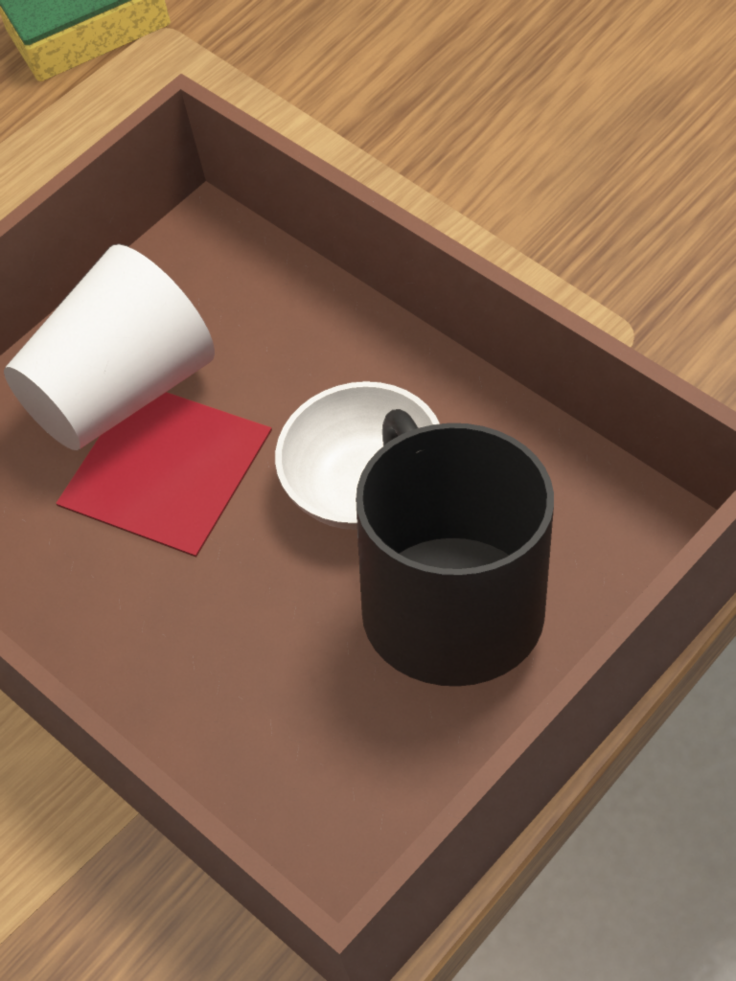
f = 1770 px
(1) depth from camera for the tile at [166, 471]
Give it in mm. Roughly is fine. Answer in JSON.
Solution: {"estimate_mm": 906}
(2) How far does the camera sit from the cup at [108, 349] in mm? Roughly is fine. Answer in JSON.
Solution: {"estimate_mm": 873}
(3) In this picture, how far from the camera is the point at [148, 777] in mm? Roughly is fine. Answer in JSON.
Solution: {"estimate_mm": 736}
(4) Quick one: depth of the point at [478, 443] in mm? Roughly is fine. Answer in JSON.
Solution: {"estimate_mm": 791}
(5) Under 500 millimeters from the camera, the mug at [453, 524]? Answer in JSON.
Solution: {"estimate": false}
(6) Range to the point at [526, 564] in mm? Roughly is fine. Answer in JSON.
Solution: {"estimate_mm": 748}
